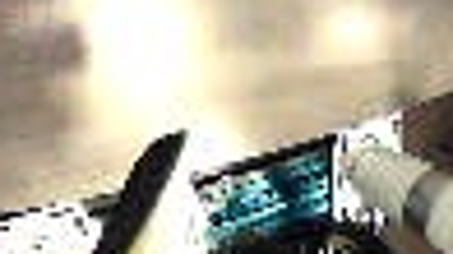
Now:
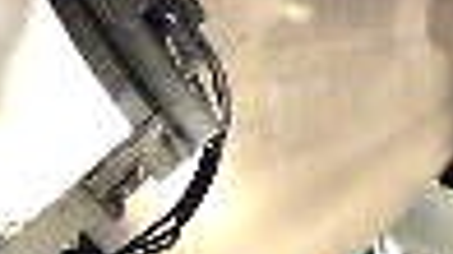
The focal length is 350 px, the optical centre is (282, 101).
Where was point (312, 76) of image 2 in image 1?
[270, 11]
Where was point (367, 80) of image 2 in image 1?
[309, 24]
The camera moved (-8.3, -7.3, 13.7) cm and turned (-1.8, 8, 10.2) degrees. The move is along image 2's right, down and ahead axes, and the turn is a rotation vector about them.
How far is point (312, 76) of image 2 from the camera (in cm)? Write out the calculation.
Same point in image 1: (270, 11)
Lens distortion: small
Corrected for the turn = (270, 11) rotated by (1.8, -8, -10.2) degrees = (203, 6)
Disparity in x = 203 − 312 = -109 px
Pixels from centre = 203 − 282 = -79 px
Depth = (focal length × move right − pixels from centre × move ahead) ÷ disparity = (350 × (-8.3) − (-79) × 13.7) ÷ (-109) = (-2905 − (-1082.3)) ÷ (-109) = -1822.7 ÷ (-109) = 16.7 cm
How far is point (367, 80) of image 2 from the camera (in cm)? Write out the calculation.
Same point in image 1: (309, 24)
Lens distortion: small
Corrected for the turn = (309, 24) rotated by (1.8, -8, -10.2) degrees = (245, 13)
Disparity in x = 245 − 367 = -122 px
Pixels from centre = 245 − 282 = -37 px
Depth = (focal length × move right − pixels from centre × move ahead) ÷ disparity = (350 × (-8.3) − (-37) × 13.7) ÷ (-122) = (-2905 − (-506.9)) ÷ (-122) = -2398.1 ÷ (-122) = 19.7 cm
